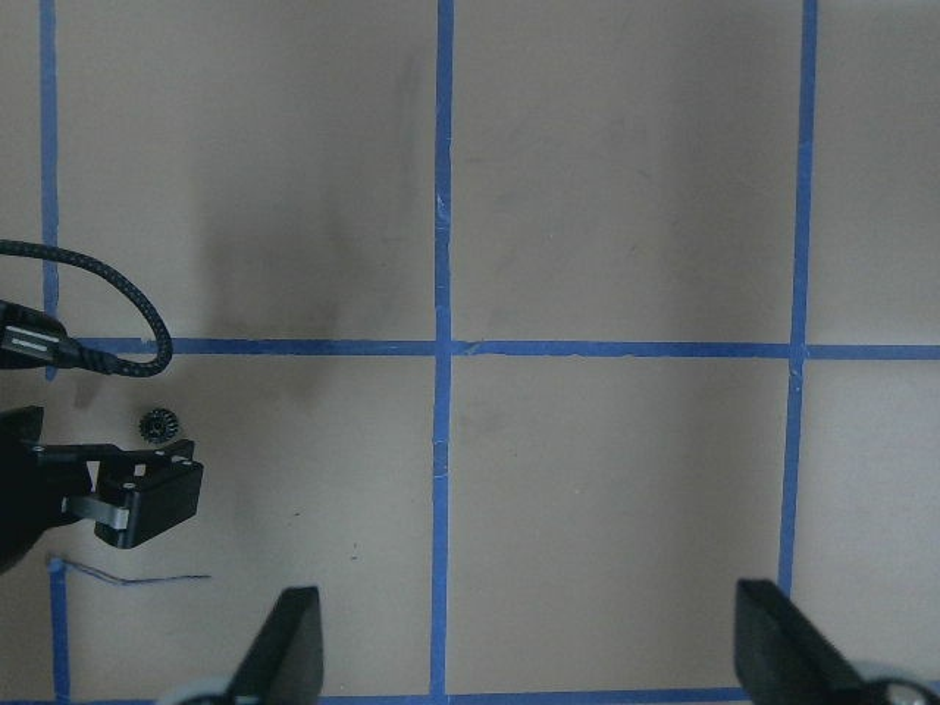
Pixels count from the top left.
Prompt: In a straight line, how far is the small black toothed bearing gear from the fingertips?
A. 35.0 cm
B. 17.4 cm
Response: A

